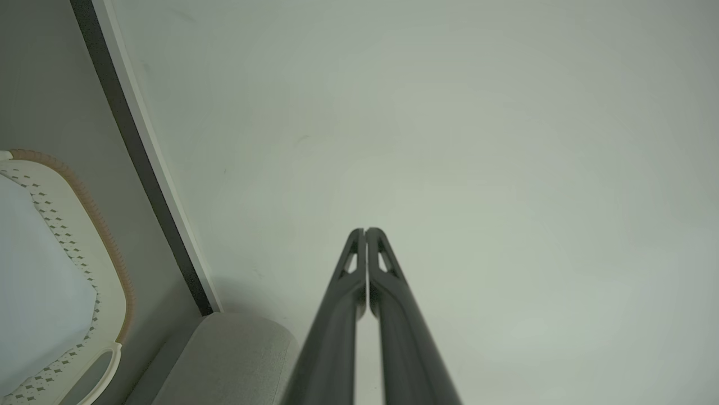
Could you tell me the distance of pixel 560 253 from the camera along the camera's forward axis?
0.67m

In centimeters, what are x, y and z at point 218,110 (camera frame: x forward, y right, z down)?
(52.1, -27.2, -19.9)

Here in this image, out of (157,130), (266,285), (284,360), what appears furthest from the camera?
(266,285)

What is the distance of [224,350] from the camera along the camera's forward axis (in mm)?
607

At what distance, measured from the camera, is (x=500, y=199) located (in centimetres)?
60.5

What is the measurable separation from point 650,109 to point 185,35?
860 mm

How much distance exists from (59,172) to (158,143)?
283mm

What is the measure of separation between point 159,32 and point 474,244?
0.77 m

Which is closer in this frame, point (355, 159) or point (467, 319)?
point (355, 159)

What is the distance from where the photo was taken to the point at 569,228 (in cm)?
63.6

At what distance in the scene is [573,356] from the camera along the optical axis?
0.87 meters

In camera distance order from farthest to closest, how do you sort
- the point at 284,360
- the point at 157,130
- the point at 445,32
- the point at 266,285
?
the point at 266,285
the point at 284,360
the point at 157,130
the point at 445,32

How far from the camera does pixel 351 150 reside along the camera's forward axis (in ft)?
1.83

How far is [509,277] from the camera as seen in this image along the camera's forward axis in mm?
717

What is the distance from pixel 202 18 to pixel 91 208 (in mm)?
346

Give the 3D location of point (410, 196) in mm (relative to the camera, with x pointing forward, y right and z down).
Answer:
(607, 112, -41)

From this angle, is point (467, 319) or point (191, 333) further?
point (467, 319)

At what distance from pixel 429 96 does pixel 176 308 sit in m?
0.80

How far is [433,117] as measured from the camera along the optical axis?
521mm

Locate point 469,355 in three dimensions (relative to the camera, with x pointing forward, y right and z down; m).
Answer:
(0.889, 0.358, 0.459)

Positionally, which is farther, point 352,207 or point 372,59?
point 352,207

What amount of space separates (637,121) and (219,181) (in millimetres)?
854

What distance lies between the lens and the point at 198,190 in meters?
0.61
